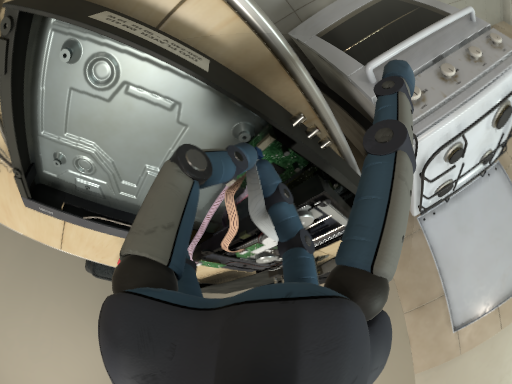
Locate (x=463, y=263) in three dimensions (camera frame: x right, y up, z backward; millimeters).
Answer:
(759, -262, -424)

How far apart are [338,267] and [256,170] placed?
0.289 feet

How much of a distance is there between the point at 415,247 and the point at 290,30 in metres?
1.12

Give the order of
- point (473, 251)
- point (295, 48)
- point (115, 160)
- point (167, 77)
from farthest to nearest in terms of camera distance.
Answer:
point (295, 48) → point (473, 251) → point (115, 160) → point (167, 77)

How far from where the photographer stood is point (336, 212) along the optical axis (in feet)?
0.57

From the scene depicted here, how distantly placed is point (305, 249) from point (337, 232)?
0.12 m

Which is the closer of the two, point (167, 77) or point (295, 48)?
point (167, 77)

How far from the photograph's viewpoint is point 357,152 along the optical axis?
0.96m

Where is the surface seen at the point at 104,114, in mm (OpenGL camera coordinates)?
(-112, 57, -112)

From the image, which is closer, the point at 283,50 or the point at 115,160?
the point at 283,50

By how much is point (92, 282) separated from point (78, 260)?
0.21m

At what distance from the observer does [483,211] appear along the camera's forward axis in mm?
410

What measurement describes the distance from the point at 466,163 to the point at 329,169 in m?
0.67

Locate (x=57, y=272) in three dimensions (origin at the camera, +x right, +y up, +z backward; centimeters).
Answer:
(-150.7, -61.1, -91.5)

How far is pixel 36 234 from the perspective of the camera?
23.5 centimetres

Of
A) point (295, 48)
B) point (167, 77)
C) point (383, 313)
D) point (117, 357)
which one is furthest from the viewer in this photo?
point (295, 48)

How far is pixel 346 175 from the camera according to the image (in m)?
0.17

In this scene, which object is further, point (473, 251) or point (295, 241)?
point (473, 251)

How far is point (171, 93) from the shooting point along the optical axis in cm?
11.4

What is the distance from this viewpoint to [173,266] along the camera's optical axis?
0.05 m

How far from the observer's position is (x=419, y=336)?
456 mm

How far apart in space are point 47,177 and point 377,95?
0.951 ft

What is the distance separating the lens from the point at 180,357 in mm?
27
